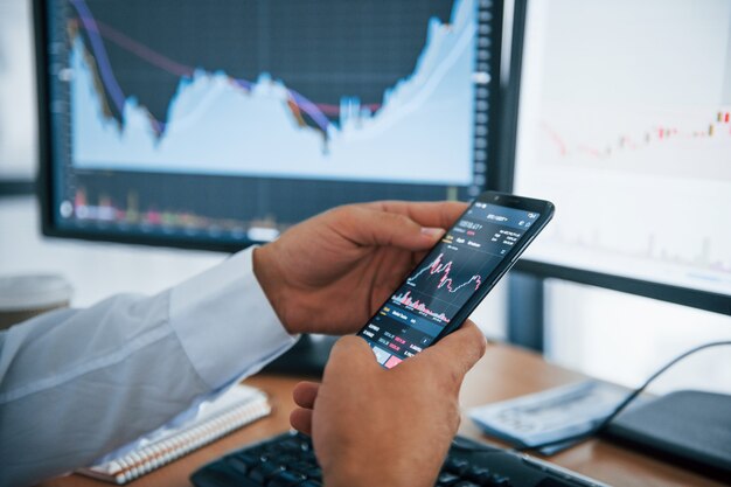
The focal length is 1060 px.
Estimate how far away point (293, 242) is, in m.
0.788
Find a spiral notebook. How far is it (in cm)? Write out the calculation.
Pixel: (183, 436)
Endpoints: (81, 473), (265, 396)
Apparent span = sqrt((265 - 81)**2 + (473 - 396)**2) = 199 px
True span ~ 14.6 cm
Depth = focal length * true span / apparent span = 1060 * 14.6 / 199 = 77.8 cm
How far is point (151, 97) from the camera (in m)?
0.966
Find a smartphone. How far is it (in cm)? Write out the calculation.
Pixel: (454, 276)
Endpoints: (375, 353), (531, 199)
Apparent span = sqrt((531 - 375)**2 + (353 - 199)**2) = 219 px
True span ~ 14.8 cm
Depth = focal length * true span / apparent span = 1060 * 14.8 / 219 = 71.6 cm
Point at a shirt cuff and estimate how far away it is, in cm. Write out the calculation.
Pixel: (227, 321)
Endpoints: (210, 269), (245, 375)
Apparent span = sqrt((245 - 210)**2 + (375 - 269)**2) = 112 px
True span ~ 8.1 cm
Depth = focal length * true span / apparent span = 1060 * 8.1 / 112 = 76.7 cm
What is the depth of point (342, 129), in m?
0.908
